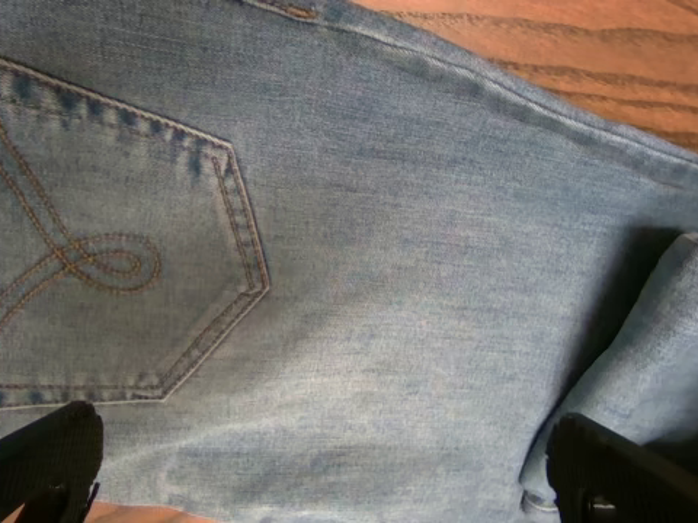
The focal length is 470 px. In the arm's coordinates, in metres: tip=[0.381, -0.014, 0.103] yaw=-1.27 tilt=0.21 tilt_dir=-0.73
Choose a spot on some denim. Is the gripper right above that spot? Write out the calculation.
Denim: at (245, 224)
Spot straight below the gripper: (278, 253)
Gap right in the picture ≈ -0.014 m
Gap up in the picture ≈ 0.013 m
Picture right, in the arm's axes = (cos(yaw), sin(yaw)) = (cos(-1.27), sin(-1.27)) = (0.296, -0.955)
Picture up, in the arm's axes = (-sin(yaw), cos(yaw)) = (0.955, 0.296)
Move = gap right × picture right + gap up × picture up = -0.014 × (0.296, -0.955) + 0.013 × (0.955, 0.296) = (0.008, 0.017) m
Goal = tip + move = (0.381, -0.014) + (0.008, 0.017) = (0.389, 0.003) m
Distance to move = √(0.008² + 0.017²) = 0.019 m
Lined up (within 0.02 m)? 0.019 < 0.02, so yes
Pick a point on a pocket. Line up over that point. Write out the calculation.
Pocket: at (63, 263)
Spot straight below the gripper: (278, 253)
Gap right in the picture ≈ -0.085 m
Gap up in the picture ≈ -0.001 m
Picture right, in the arm's axes = (cos(yaw), sin(yaw)) = (cos(-1.27), sin(-1.27)) = (0.296, -0.955)
Picture up, in the arm's axes = (-sin(yaw), cos(yaw)) = (0.955, 0.296)
Move = gap right × picture right + gap up × picture up = -0.085 × (0.296, -0.955) + (-0.001) × (0.955, 0.296) = (-0.026, 0.081) m
Goal = tip + move = (0.381, -0.014) + (-0.026, 0.081) = (0.355, 0.067) m
Distance to move = √((-0.026)² + 0.081²) = 0.085 m
Lined up to begin with (within 0.02 m)? 0.085 ≥ 0.02, so no
